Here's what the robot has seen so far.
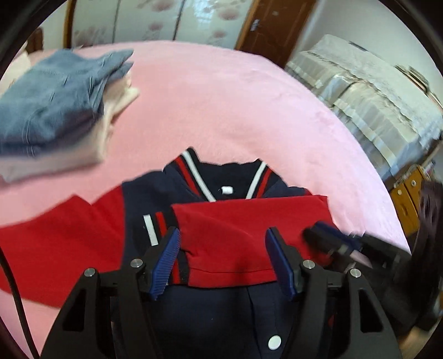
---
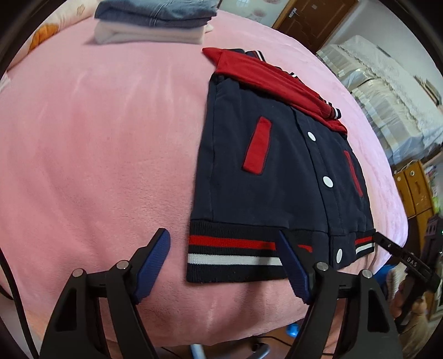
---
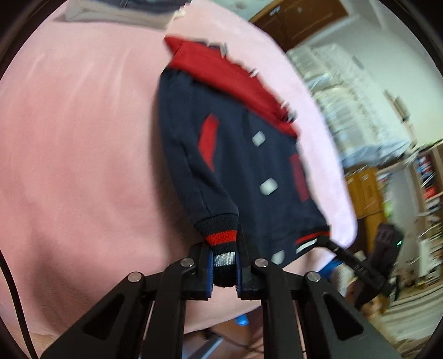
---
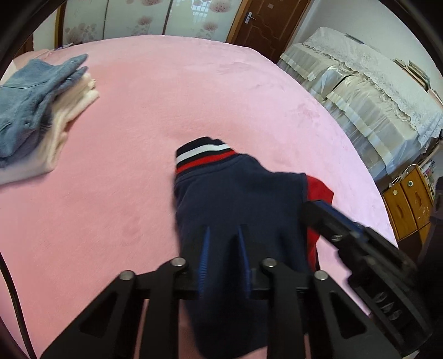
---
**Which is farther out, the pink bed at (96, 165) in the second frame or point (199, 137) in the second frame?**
Point (199, 137) in the second frame.

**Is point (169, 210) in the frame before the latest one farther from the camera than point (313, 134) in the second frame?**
No.

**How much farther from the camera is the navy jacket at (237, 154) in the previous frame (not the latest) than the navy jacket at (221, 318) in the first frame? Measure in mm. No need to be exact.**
72 mm.

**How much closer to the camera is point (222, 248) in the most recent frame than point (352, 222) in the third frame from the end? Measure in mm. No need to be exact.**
42 mm.

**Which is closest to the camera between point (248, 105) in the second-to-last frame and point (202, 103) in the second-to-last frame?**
Point (202, 103) in the second-to-last frame.

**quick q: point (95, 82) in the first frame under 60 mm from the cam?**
No.

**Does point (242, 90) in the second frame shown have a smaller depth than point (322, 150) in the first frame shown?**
Yes.

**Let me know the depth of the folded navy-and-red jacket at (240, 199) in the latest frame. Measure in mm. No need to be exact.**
152 mm.

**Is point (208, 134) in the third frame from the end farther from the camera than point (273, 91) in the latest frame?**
No.

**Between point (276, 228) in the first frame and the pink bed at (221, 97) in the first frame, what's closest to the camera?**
Point (276, 228) in the first frame.

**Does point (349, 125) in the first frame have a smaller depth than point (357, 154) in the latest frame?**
No.

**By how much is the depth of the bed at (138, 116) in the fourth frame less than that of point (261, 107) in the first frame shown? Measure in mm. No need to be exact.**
138 mm.

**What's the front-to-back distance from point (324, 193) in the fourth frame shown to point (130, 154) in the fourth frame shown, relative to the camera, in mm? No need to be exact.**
54 mm.

